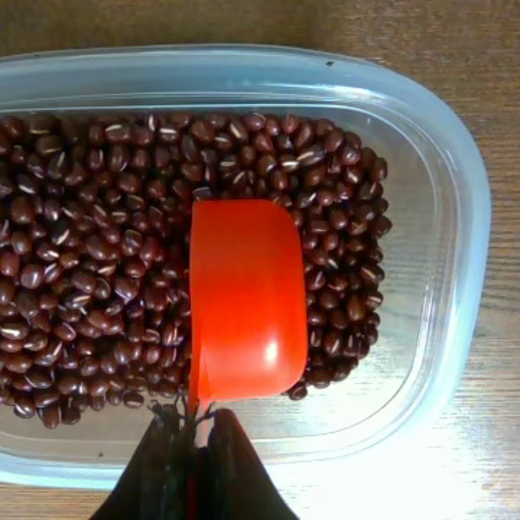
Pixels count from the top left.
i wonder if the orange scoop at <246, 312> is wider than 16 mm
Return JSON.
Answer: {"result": true}
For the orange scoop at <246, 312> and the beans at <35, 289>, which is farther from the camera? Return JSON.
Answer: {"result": "beans"}
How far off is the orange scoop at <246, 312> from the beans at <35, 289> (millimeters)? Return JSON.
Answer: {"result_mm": 63}
